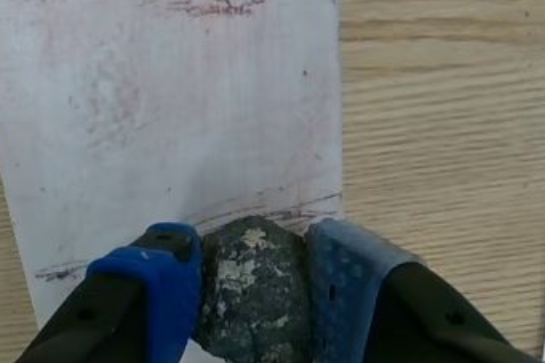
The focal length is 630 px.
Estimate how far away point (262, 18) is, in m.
0.101
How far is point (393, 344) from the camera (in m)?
0.101
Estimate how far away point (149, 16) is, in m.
0.101
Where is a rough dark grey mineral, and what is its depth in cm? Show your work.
Position in the image: (254, 315)
Opposite edges: (202, 300), (309, 300)
Span in the image = 309 - 202 = 107 px
Real span: about 2.2 cm
Depth = focal length * real span / span in the image = 630 * 2.2 / 107 = 13.0 cm
